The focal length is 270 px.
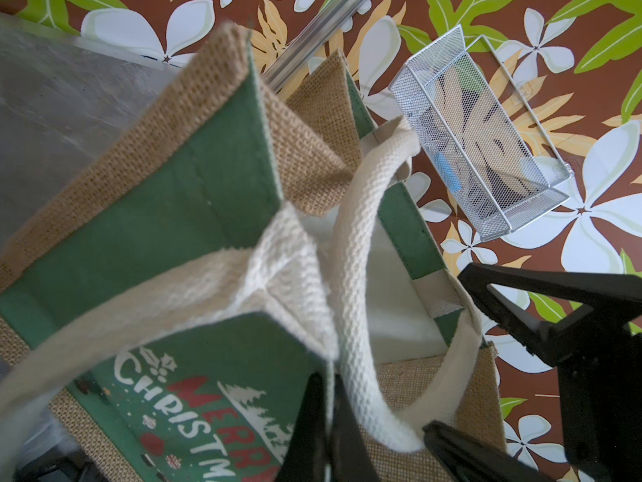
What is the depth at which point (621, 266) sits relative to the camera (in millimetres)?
422

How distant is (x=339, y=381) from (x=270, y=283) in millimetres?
40

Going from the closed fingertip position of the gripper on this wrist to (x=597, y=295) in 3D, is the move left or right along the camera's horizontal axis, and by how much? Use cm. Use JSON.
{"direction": "right", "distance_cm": 13.3}

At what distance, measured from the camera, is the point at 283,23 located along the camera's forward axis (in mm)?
493

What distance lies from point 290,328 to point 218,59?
0.202 feet

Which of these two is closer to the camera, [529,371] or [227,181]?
[227,181]

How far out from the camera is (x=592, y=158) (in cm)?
40.8

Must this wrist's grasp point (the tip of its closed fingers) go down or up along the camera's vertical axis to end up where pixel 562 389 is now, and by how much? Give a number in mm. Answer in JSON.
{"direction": "down", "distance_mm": 30}

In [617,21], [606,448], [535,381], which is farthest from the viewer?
[535,381]

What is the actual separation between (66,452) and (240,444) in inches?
6.41

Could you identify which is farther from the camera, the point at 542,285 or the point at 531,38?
the point at 531,38

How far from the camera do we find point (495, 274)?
14.9 cm

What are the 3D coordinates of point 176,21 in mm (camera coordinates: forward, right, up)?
(386, -208, 295)

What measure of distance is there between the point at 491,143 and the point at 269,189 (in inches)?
20.50

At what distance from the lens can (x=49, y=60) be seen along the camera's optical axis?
0.282 meters

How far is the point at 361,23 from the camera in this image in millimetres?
517

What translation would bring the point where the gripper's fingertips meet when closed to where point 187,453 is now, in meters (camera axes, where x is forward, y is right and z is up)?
(0.049, -0.072, -0.056)

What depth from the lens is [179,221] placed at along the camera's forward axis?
86 millimetres

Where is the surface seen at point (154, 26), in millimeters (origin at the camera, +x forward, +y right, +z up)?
(376, -233, 281)

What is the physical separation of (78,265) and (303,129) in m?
0.105

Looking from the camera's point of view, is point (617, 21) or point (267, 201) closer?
point (267, 201)

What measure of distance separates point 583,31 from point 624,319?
47.0cm

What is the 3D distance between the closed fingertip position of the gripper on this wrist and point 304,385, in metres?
0.008

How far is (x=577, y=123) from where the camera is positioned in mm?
407

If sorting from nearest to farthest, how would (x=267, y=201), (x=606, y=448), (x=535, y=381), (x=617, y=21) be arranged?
(x=267, y=201) < (x=606, y=448) < (x=617, y=21) < (x=535, y=381)

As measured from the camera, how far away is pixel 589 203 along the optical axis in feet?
1.386

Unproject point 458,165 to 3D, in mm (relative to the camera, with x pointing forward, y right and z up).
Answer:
(384, 196, 101)
